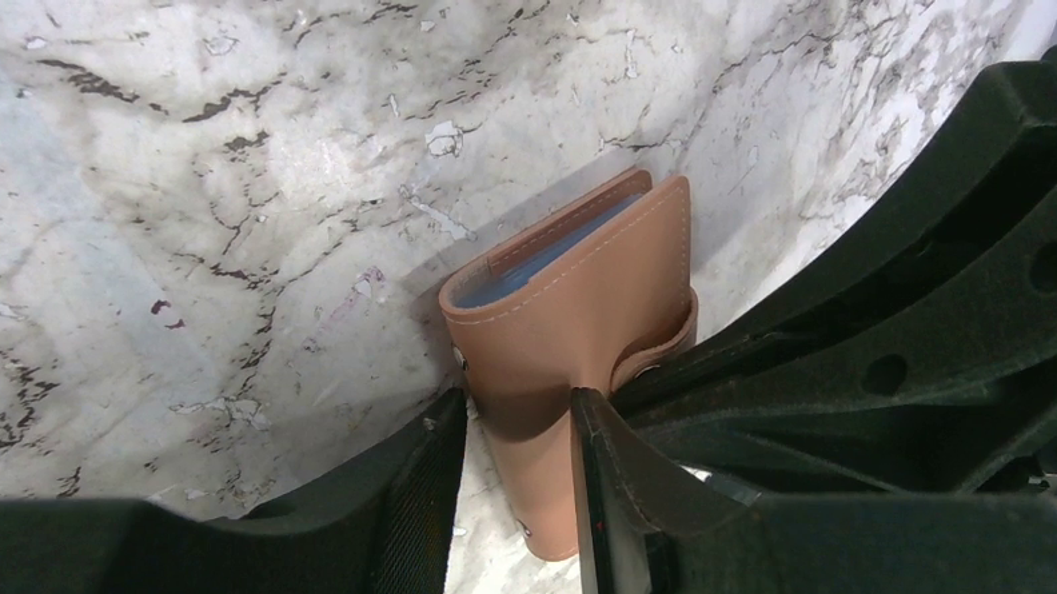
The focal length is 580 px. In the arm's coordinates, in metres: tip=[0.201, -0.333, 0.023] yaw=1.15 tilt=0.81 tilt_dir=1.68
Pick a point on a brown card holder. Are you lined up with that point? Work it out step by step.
Brown card holder: at (597, 319)
Where the gripper would land if lowered vertically: (517, 399)
Gap right in the image ≈ 0.022 m
Gap up in the image ≈ 0.017 m
Image right, in the arm's axes = (cos(yaw), sin(yaw)) = (cos(1.15), sin(1.15)) = (0.408, 0.913)
Image up, in the arm's axes = (-sin(yaw), cos(yaw)) = (-0.913, 0.408)
Move = gap right × image right + gap up × image up = 0.022 × (0.408, 0.913) + 0.017 × (-0.913, 0.408) = (-0.007, 0.027) m
New position = tip + move = (0.201, -0.333) + (-0.007, 0.027) = (0.194, -0.306) m
Length of the move = √((-0.007)² + 0.027²) = 0.028 m
Lined up (within 0.02 m)? 0.028 ≥ 0.02, so no
